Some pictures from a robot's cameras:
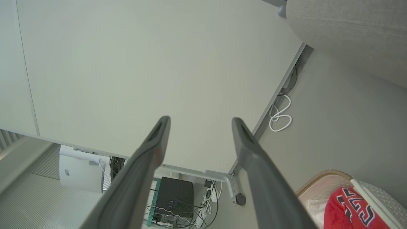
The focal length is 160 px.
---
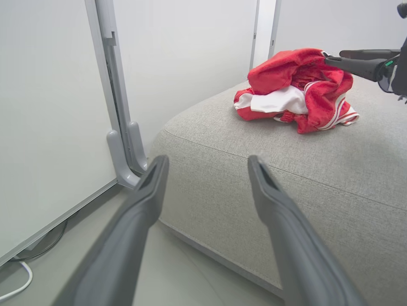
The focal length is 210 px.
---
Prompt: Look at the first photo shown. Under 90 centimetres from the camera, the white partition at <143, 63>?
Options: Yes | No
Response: Yes

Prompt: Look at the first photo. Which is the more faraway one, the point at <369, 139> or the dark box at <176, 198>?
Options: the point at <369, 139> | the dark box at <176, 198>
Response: the dark box at <176, 198>

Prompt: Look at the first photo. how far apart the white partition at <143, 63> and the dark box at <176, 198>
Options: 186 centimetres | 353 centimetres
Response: 186 centimetres

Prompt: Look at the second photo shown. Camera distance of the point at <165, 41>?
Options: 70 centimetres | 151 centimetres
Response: 70 centimetres

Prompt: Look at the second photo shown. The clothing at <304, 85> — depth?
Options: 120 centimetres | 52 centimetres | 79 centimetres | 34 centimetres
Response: 34 centimetres

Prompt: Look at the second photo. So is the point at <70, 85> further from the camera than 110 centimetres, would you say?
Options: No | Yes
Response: No

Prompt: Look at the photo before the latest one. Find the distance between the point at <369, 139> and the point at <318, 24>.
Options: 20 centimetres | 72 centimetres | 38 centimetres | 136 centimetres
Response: 38 centimetres

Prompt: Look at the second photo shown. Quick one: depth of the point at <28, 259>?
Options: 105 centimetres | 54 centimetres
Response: 54 centimetres

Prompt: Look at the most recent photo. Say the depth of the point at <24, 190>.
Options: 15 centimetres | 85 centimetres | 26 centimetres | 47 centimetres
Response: 47 centimetres

